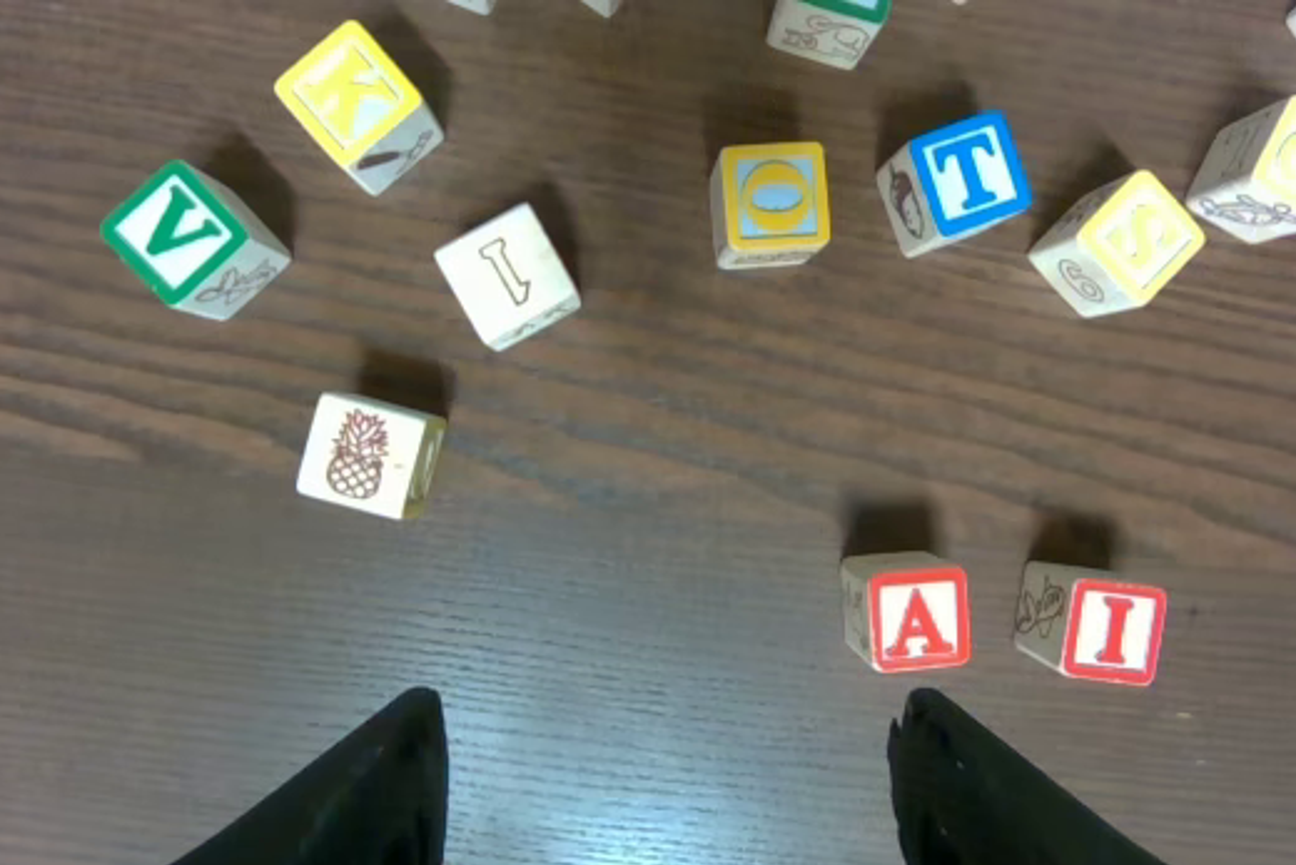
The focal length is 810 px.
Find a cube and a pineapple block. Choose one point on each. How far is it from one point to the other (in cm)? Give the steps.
Cube: at (1125, 238), depth ≈ 23.6 cm
Pineapple block: at (367, 469), depth ≈ 22.6 cm
Offset in the image plane ≈ 22.8 cm
Depth offset = 23.6 − 22.6 = 1.0 cm
Straight-line distance = √(offset in the image plane² + depth offset²) = √(22.8² + 1.0²) = 22.8 cm
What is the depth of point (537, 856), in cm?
26.3
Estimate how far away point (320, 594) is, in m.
0.256
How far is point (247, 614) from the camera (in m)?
0.255
